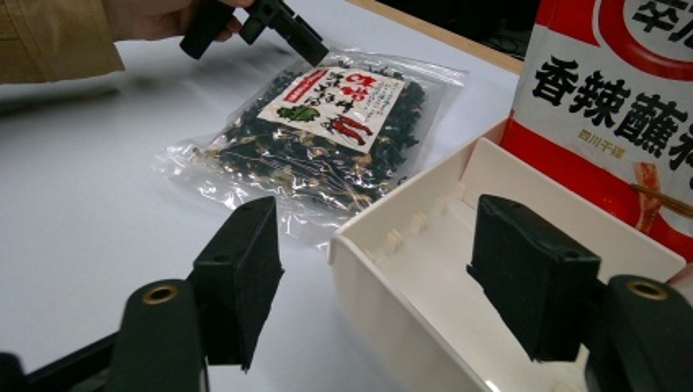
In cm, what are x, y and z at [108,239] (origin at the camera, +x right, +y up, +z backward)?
(-16.9, -3.1, -25.2)

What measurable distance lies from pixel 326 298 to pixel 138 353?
18.0 cm

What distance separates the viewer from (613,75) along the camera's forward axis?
0.628ft

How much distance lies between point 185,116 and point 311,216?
0.606ft

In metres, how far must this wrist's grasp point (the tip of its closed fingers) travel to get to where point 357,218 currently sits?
0.09

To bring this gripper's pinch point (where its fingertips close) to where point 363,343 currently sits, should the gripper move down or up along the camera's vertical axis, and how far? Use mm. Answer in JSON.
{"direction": "down", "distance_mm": 80}

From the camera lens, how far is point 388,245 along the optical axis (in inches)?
9.34

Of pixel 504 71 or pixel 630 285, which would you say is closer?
pixel 630 285

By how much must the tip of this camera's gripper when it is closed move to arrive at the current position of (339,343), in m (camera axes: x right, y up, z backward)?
(-0.013, -0.080, -0.095)

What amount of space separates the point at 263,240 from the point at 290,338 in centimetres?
14.6

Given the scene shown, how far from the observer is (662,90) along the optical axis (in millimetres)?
174

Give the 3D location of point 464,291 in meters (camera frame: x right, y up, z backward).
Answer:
(0.077, -0.062, -0.229)

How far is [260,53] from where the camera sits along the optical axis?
1.422ft

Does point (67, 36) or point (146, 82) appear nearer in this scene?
point (67, 36)

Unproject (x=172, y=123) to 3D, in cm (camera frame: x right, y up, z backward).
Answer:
(-16.6, 7.0, -33.9)

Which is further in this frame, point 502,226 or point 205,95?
point 205,95

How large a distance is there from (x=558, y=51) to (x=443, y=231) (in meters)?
0.14

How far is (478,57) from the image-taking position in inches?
17.32

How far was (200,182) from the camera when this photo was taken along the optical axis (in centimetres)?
27.8

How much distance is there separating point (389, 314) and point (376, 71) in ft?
0.94

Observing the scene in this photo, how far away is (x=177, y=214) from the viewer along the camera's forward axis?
0.877ft

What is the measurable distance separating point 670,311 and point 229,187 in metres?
0.26

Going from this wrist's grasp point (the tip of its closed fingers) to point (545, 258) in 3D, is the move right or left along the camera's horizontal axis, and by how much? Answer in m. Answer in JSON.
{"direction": "right", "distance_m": 0.031}

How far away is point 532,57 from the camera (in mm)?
230

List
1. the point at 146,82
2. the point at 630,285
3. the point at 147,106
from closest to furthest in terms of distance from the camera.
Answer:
the point at 630,285
the point at 147,106
the point at 146,82

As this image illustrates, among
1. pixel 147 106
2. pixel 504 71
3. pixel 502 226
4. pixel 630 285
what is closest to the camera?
pixel 630 285

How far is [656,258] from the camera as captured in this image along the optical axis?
0.18m
